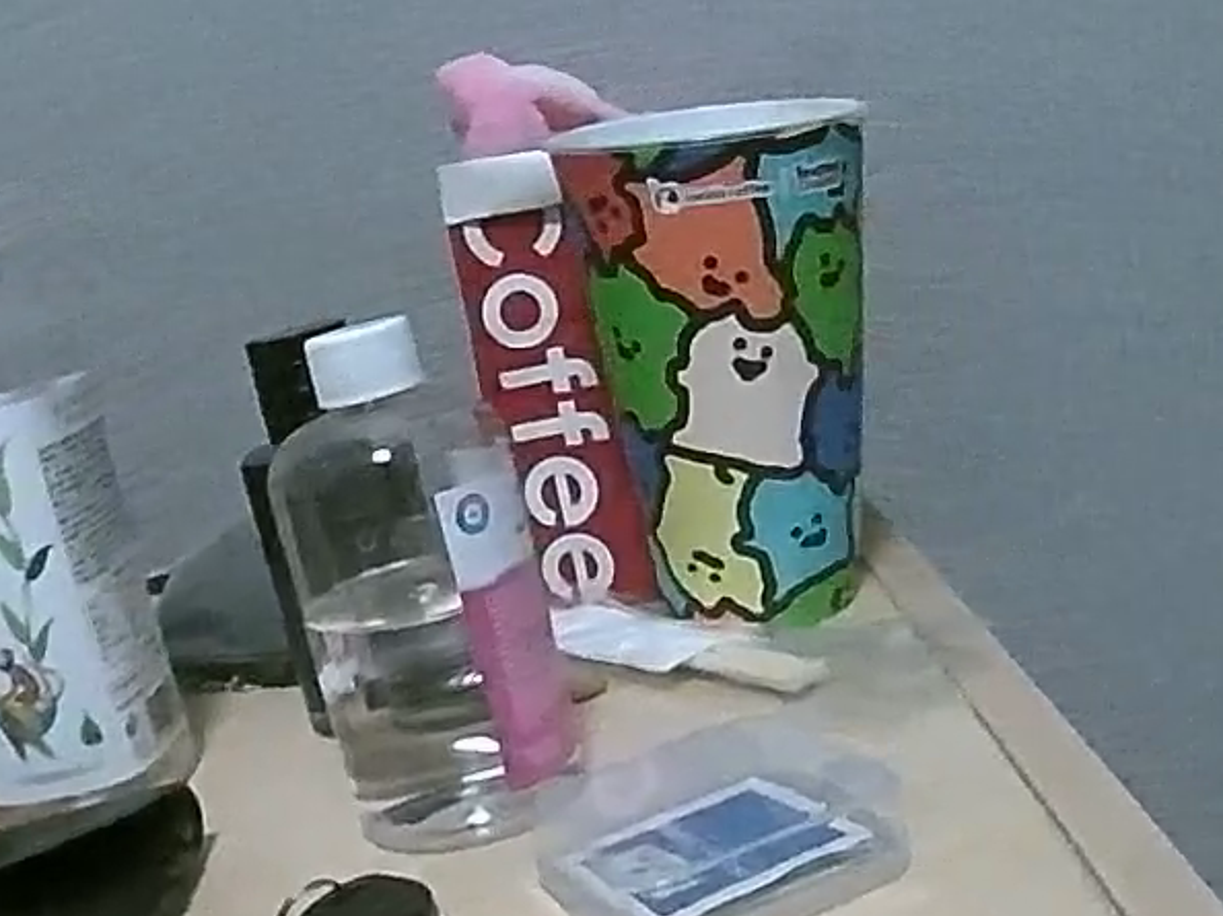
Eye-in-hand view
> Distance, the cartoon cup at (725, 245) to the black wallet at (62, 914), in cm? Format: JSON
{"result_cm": 23.7}
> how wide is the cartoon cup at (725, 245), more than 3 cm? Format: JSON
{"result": true}
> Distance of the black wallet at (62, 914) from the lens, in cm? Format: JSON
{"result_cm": 33.3}
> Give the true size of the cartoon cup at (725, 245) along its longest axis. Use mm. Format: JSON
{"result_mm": 146}
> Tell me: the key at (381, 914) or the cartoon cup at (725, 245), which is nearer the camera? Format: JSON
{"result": "key"}
